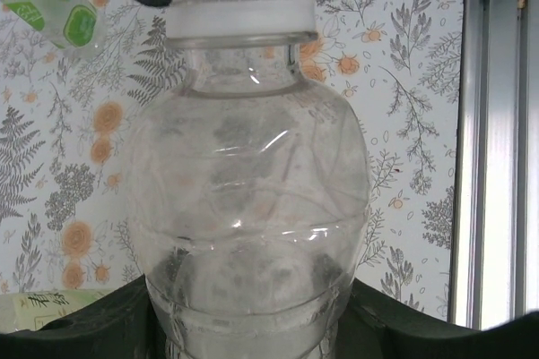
> Q: how far are the fingertips from the metal rail seen at column 485, row 160?
Around 25.8 centimetres
